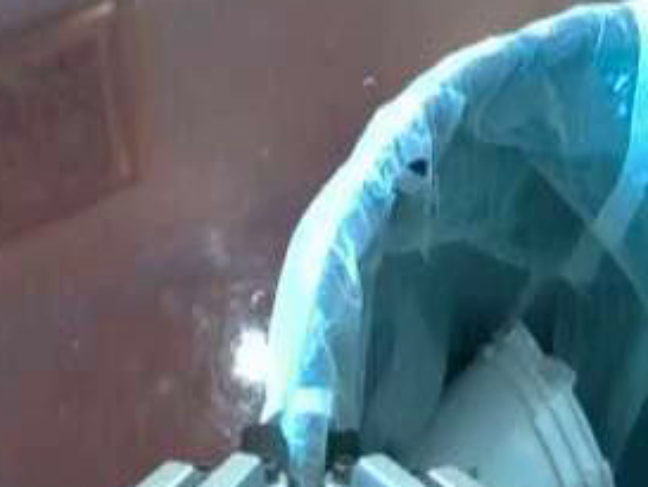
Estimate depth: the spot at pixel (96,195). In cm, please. 71.0
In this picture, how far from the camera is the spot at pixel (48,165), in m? 0.729
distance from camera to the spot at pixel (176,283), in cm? 65.4
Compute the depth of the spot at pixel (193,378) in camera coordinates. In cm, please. 59.9
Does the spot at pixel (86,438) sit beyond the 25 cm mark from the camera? Yes.
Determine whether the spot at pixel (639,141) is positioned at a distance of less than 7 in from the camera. No.
